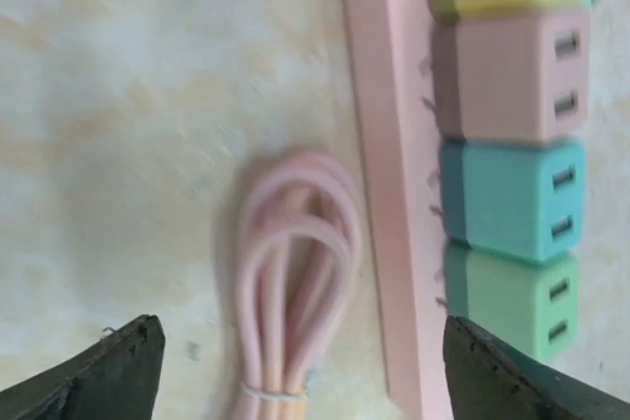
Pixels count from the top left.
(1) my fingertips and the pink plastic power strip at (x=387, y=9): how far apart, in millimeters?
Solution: 113
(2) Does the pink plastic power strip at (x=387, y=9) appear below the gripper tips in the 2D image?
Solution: no
